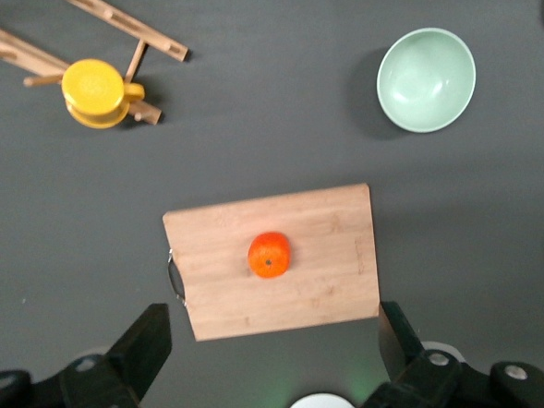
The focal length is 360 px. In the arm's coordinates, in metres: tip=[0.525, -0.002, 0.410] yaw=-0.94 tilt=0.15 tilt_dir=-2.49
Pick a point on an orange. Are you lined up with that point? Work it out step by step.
Orange: at (270, 253)
Going straight down, the gripper lands at: (290, 167)
Gap right in the picture ≈ -0.032 m
Gap up in the picture ≈ -0.117 m
Picture right, in the arm's axes = (cos(yaw), sin(yaw)) = (cos(-0.94), sin(-0.94)) = (0.590, -0.808)
Picture up, in the arm's axes = (-sin(yaw), cos(yaw)) = (0.808, 0.590)
Move = gap right × picture right + gap up × picture up = -0.032 × (0.590, -0.808) + (-0.117) × (0.808, 0.590) = (-0.113, -0.043) m
Target = tip + move = (0.525, -0.002) + (-0.113, -0.043) = (0.412, -0.045) m
Distance to move = √((-0.113)² + (-0.043)²) = 0.121 m
Lined up (within 0.02 m)? 0.121 ≥ 0.02, so no
